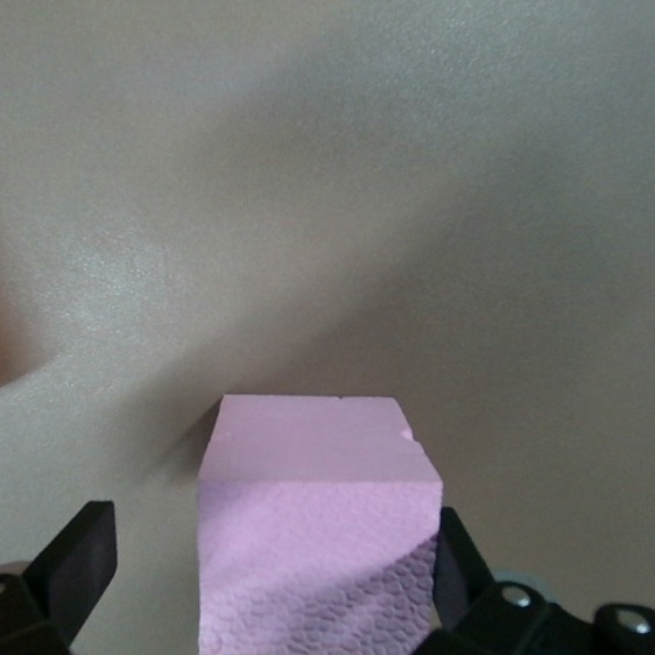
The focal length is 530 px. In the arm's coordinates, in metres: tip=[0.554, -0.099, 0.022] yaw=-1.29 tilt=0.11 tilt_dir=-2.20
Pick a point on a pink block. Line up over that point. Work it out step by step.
Pink block: pixel (321, 524)
Spot straight below the gripper: (271, 533)
Error right in the picture: about 0.012 m
Error up in the picture: about 0.021 m
Picture right, in the arm's axes = (cos(yaw), sin(yaw)) = (cos(-1.29), sin(-1.29)) = (0.277, -0.961)
Picture up, in the arm's axes = (-sin(yaw), cos(yaw)) = (0.961, 0.277)
Move = error right * picture right + error up * picture up = 0.012 * (0.277, -0.961) + 0.021 * (0.961, 0.277) = (0.024, -0.006) m
Goal = tip + move = (0.554, -0.099) + (0.024, -0.006) = (0.578, -0.105) m
Distance to move = sqrt(0.024^2 + (-0.006)^2) = 0.025 m
Lined up before moving (within 0.02 m)? 0.025 >= 0.02, so no
